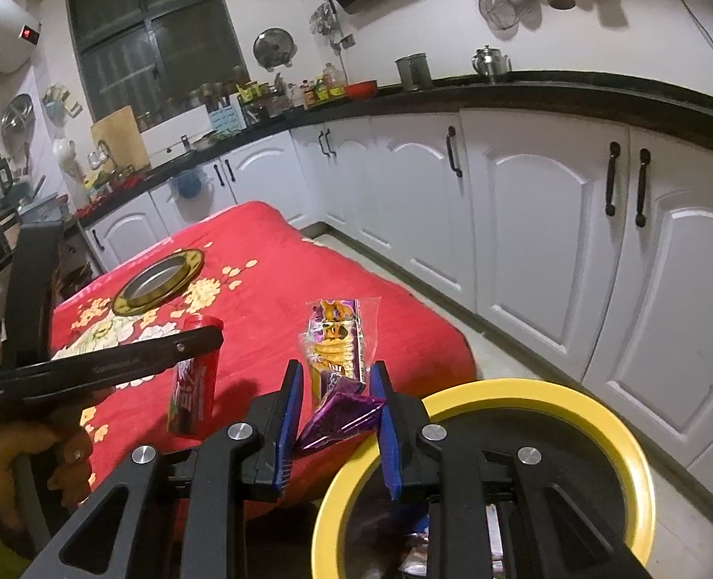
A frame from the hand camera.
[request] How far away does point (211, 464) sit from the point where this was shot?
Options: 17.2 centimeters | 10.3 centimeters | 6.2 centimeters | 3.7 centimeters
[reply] 6.2 centimeters
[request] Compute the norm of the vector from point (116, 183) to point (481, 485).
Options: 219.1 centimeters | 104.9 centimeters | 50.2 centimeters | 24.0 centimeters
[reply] 219.1 centimeters
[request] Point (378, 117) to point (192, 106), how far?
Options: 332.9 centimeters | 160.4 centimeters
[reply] 160.4 centimeters
